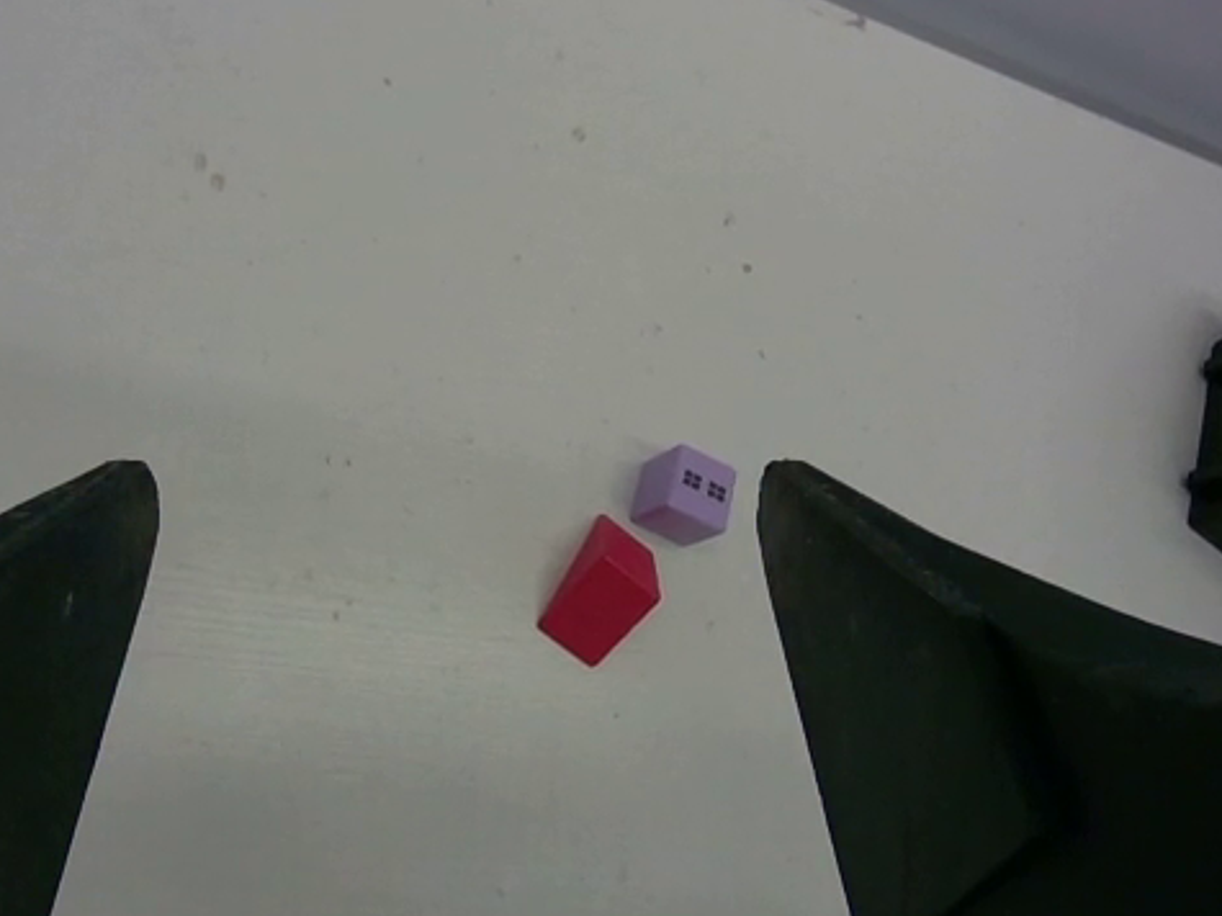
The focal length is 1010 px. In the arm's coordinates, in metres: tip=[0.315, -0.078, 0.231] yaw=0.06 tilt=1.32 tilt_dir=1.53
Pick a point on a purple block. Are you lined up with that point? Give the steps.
Purple block: at (683, 497)
Where the gripper would land if it went straight down: (227, 718)
Offset right in the picture ≈ 0.169 m
Offset up in the picture ≈ 0.090 m
Picture right, in the arm's axes = (cos(yaw), sin(yaw)) = (cos(0.06), sin(0.06)) = (0.998, 0.060)
Picture up, in the arm's axes = (-sin(yaw), cos(yaw)) = (-0.060, 0.998)
Move = offset right · picture right + offset up · picture up = 0.169 · (0.998, 0.060) + 0.090 · (-0.060, 0.998) = (0.163, 0.100) m
Goal = tip + move = (0.315, -0.078) + (0.163, 0.100) = (0.478, 0.022) m
Distance to move = √(0.163² + 0.100²) = 0.191 m
Lined up (within 0.02 m)? 0.191 ≥ 0.02, so no
